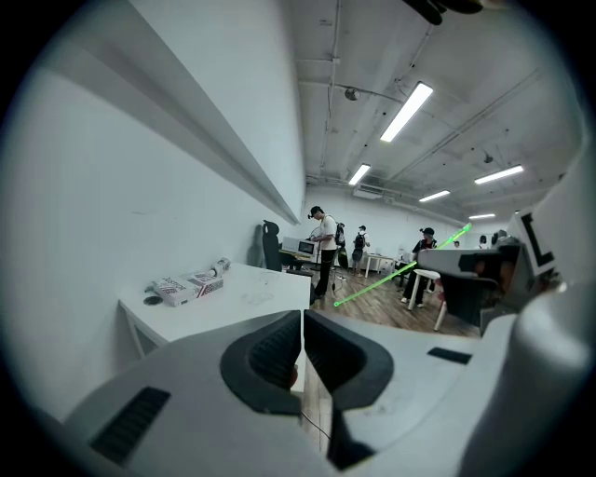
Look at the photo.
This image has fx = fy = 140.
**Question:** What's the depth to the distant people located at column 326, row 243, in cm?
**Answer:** Depth: 235.1cm.

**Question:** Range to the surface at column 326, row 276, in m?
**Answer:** Its depth is about 2.372m.

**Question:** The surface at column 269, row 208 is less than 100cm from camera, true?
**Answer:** No.

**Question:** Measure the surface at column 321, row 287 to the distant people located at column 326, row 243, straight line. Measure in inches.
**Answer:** The distance is about 30.8in.

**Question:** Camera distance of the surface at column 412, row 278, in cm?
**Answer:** Somewhere near 232.4cm.

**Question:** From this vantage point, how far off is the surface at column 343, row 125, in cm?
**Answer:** About 234.9cm.

